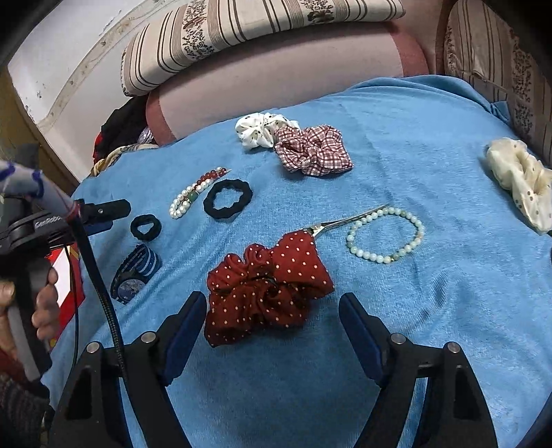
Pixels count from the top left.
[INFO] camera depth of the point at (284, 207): 20.1cm.
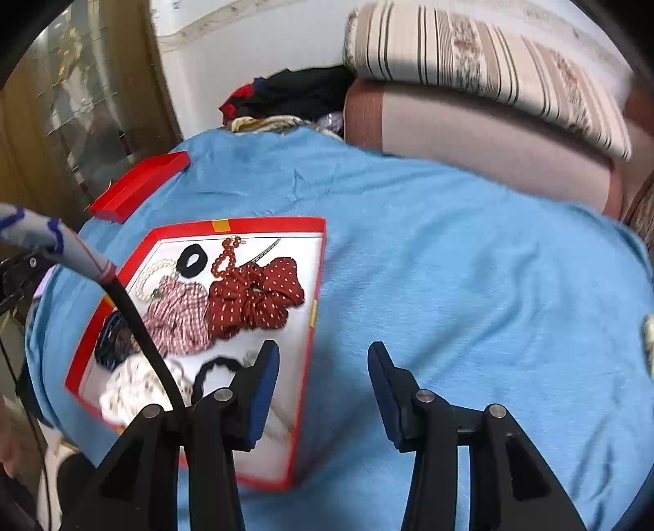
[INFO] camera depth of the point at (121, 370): 16.1cm.
